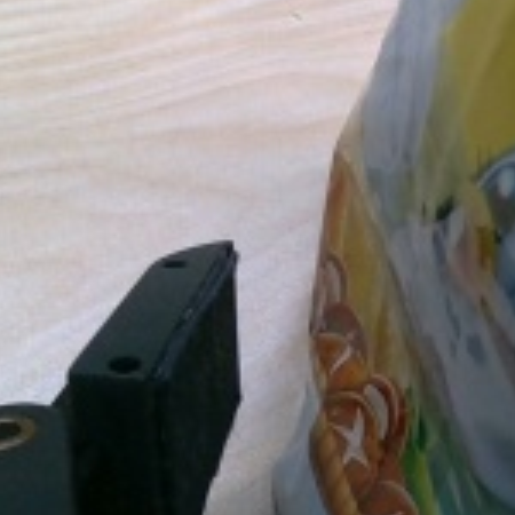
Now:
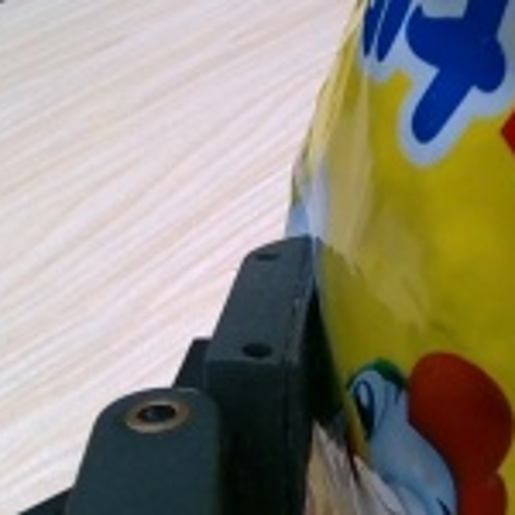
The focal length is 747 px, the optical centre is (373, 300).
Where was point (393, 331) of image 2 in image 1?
moved
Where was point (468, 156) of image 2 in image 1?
out of view
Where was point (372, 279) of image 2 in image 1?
moved
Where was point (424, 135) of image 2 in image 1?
out of view
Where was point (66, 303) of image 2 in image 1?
out of view
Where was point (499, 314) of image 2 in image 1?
moved
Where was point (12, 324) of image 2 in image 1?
out of view
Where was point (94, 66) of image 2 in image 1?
out of view
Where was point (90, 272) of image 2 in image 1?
out of view
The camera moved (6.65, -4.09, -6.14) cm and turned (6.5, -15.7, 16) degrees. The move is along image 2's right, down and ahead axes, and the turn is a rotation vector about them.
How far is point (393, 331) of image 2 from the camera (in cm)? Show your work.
In image 1: it moved, so can't triangulate
Estimated depth: about 7.5 cm
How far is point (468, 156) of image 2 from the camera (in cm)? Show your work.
In image 1: out of view, so can't triangulate
Estimated depth: about 6.6 cm
